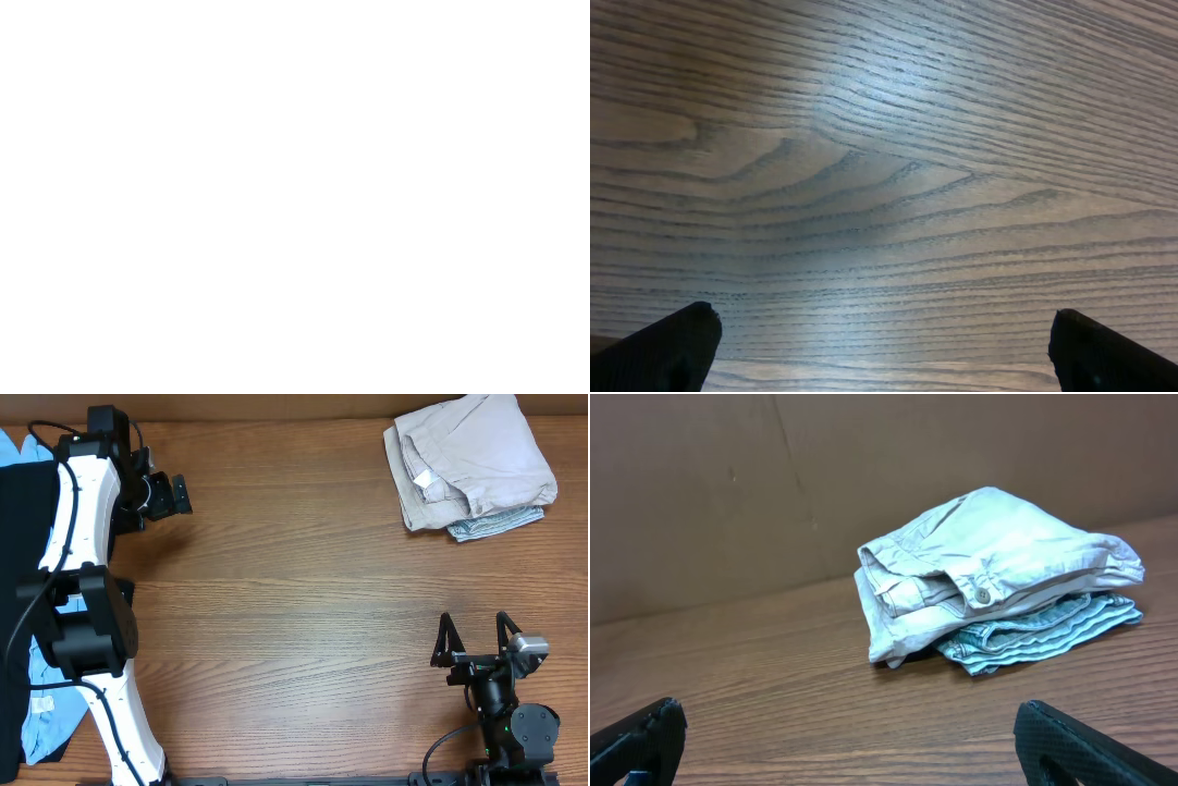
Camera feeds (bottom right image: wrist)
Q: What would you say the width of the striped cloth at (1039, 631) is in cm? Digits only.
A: 4.7
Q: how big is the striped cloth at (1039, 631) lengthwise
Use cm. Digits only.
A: 19.6
